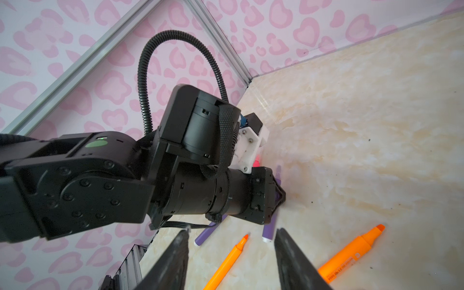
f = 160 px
**Would a gripper entering from the left border of the photo reach the pen cap seen at (369,237) sooner than one entering from the right border?
A) no
B) yes**
A

**Compared with the purple pen seen at (199,241), does the pen cap seen at (369,237) need the focus ring turned more toward infinity?
A) yes
B) no**
B

**If the purple pen seen at (199,241) is struck on the side facing toward the orange pen seen at (342,261), which way does it get knocked from the camera's view, left or right?
A) right
B) left**
B

**After turning this image a quarter turn counterclockwise, is the purple pen seen at (199,241) above or below the orange pen seen at (342,261)?
A) above
B) below**
B

**For an observer way out past the purple pen seen at (199,241) and the orange pen seen at (342,261), facing the camera, which would be the foreground object, the orange pen seen at (342,261) or the purple pen seen at (199,241)?
A) the purple pen
B) the orange pen**
A

**Where would you grab the pen cap seen at (369,237), its left or right side, to pull it out toward the nearest side edge of the image?
A) left
B) right**
B

